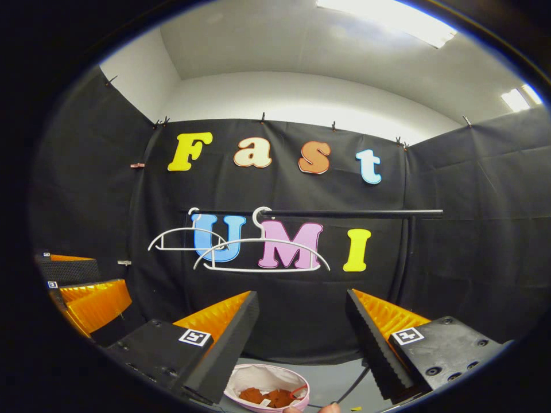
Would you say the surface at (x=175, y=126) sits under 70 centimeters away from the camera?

no

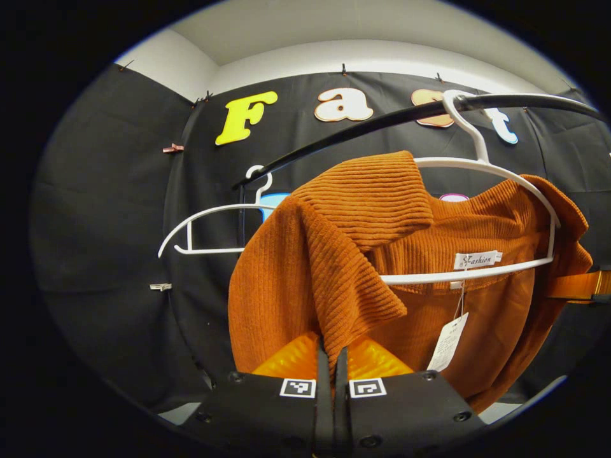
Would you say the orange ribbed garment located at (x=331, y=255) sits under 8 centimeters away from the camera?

no

